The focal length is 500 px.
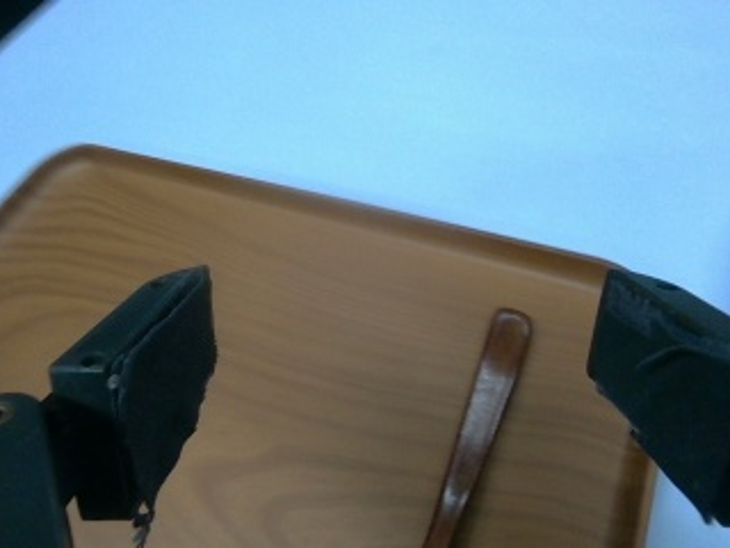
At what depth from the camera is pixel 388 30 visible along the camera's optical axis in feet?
1.15

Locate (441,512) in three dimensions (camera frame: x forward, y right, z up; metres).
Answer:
(0.177, 0.027, -0.085)

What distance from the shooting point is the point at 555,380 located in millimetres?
195

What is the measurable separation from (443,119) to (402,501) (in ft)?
0.68

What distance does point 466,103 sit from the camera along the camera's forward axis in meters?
0.29

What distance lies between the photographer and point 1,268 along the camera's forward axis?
0.29 meters

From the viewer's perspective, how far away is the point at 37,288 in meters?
0.28

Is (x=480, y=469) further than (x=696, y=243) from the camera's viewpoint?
No

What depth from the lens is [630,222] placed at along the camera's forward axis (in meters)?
0.23

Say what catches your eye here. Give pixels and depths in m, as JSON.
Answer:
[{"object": "wooden spoon", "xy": [477, 428], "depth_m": 0.189}]

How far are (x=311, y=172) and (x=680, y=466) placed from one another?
244 mm

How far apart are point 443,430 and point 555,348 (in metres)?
0.06

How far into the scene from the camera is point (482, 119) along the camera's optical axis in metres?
0.28

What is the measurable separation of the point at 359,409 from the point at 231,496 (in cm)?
6.1

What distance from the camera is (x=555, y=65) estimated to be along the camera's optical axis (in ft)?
0.97

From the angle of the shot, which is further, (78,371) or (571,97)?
(571,97)

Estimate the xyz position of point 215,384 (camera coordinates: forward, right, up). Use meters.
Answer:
(0.223, -0.068, -0.050)

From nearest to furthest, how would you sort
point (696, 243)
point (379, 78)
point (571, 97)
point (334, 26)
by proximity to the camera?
point (696, 243) → point (571, 97) → point (379, 78) → point (334, 26)
